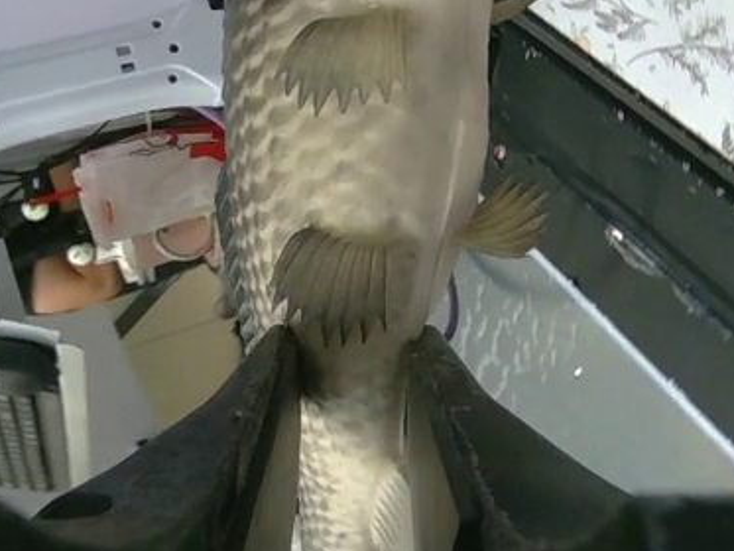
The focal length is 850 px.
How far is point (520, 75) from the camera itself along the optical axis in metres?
0.526

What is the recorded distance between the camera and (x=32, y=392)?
0.770 meters

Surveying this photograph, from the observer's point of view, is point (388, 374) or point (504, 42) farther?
point (504, 42)

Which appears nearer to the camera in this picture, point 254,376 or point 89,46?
point 254,376

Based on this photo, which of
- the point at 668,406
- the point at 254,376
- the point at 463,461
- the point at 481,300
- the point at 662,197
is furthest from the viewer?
the point at 481,300

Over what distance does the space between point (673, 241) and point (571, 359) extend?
0.133 meters

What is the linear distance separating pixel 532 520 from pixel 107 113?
50.5 centimetres

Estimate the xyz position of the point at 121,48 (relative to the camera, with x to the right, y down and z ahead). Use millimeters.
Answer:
(-149, -138, 506)

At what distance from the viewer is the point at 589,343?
54.4cm

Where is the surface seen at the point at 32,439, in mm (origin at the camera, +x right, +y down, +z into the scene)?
(-332, 162, 849)

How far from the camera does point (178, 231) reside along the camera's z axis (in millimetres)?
1016

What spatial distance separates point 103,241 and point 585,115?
1.813ft

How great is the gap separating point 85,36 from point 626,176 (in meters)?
0.328

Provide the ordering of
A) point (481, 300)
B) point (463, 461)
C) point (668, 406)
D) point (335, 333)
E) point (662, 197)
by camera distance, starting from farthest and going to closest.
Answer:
1. point (481, 300)
2. point (668, 406)
3. point (662, 197)
4. point (335, 333)
5. point (463, 461)

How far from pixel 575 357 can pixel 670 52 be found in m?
0.215

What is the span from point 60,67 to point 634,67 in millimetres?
326

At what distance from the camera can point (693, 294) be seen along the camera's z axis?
45.7 cm

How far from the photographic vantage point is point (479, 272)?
0.627 metres

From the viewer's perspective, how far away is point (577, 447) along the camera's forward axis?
1.923 feet

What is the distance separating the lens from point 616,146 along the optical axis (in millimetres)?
475

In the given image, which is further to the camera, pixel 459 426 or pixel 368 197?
pixel 368 197

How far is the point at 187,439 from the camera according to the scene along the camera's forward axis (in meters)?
0.089

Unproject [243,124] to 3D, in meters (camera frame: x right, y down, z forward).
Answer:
(-0.020, -0.024, 0.136)
